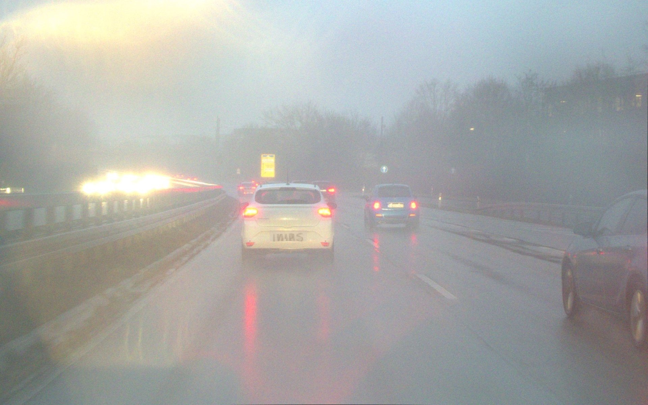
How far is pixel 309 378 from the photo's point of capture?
20146 mm

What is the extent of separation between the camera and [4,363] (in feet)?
30.7

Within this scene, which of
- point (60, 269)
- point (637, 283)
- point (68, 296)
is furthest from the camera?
point (60, 269)

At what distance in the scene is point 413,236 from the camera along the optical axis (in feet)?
120

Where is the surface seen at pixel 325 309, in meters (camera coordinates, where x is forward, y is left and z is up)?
(20.20, -0.06, -1.93)

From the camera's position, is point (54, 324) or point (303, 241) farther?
point (303, 241)

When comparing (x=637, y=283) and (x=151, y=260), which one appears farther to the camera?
(x=151, y=260)

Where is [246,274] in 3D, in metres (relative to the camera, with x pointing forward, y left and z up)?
(20.11, 1.31, -1.31)

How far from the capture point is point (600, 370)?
9430 millimetres

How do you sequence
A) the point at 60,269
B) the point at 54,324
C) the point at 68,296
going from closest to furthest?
the point at 54,324
the point at 68,296
the point at 60,269

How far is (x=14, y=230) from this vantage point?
1344 cm

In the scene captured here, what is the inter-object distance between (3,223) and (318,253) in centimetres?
795

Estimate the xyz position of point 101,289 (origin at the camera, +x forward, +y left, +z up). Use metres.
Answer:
(15.70, 3.00, -1.23)

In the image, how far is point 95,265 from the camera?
1871 cm

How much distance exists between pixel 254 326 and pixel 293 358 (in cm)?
87

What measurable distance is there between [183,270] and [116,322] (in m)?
7.39

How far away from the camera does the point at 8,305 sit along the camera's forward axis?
12489 mm

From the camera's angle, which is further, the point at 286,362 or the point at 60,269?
the point at 286,362

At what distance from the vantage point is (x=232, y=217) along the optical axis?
20291 millimetres

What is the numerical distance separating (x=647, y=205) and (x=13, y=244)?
7442 millimetres

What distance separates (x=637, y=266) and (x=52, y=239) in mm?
9165

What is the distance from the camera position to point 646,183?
9234 mm

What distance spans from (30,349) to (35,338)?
694 mm
